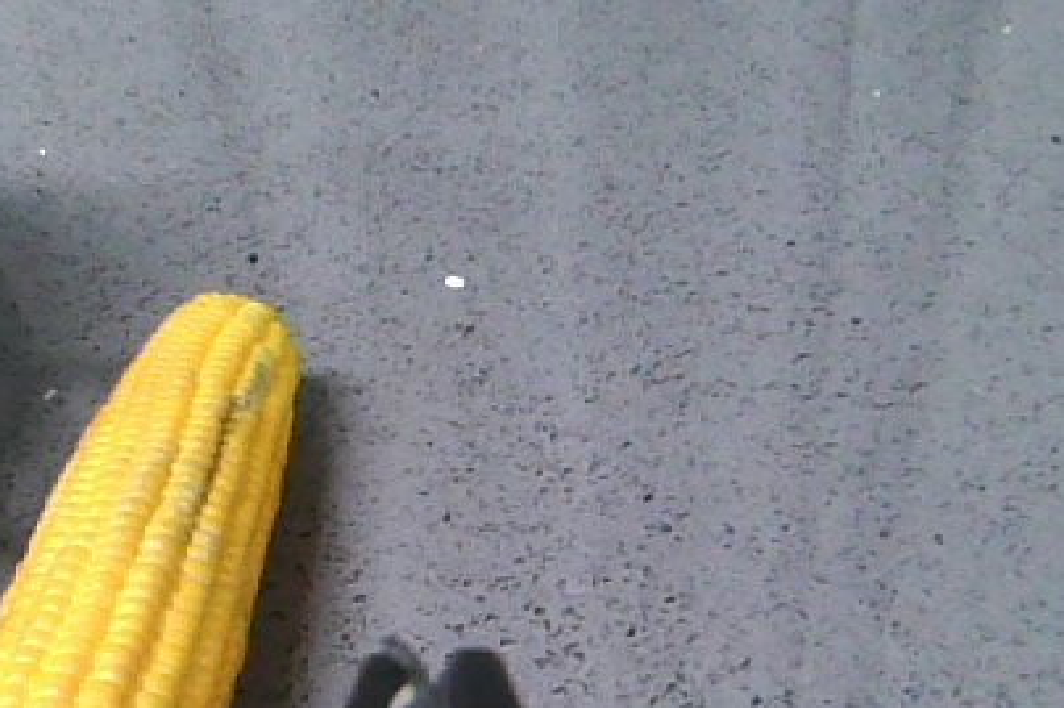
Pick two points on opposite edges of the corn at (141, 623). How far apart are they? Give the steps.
Actual size ≈ 4.5 cm
Endpoints: (20, 571), (238, 665)
Apparent size = √((238 − 20)² + (665 − 571)²) = 237 px
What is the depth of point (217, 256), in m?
0.40
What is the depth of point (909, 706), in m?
0.25
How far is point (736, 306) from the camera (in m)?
0.35
